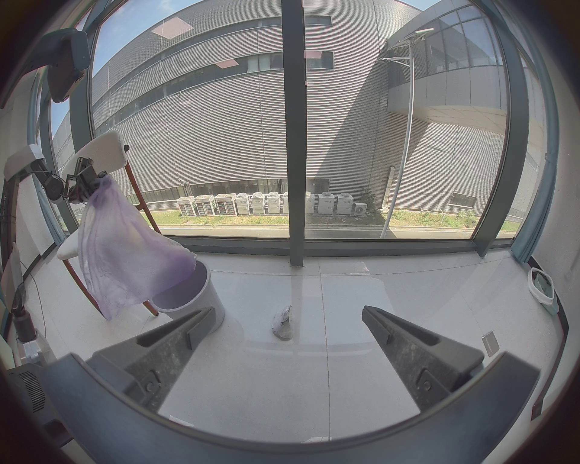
### Along the viewing direction, how far away is the spot at pixel (x=311, y=365)? Spell it out.
Four hundred twenty-three millimetres.

### What's the z-distance of the spot at pixel (x=233, y=100) from the camera? Spell it out.
Five hundred thirty-five millimetres.

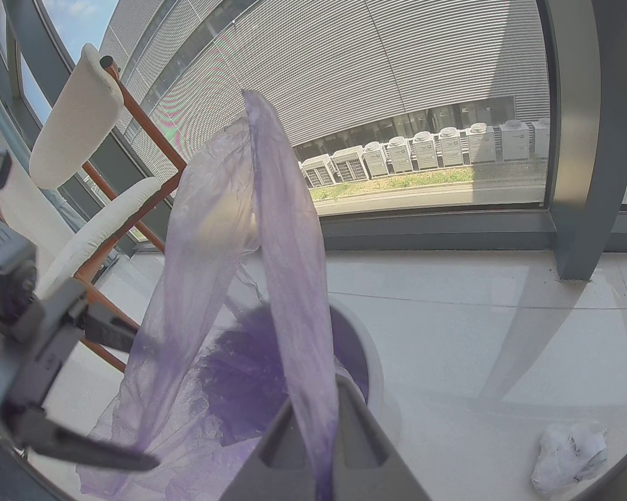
### Along the viewing direction, how far away is the spot at pixel (x=538, y=239)? Spell it out.
Three hundred fifty-two millimetres.

### What's the z-distance of the spot at pixel (x=333, y=271) from the camera? Spell it out.
Six hundred twenty-one millimetres.

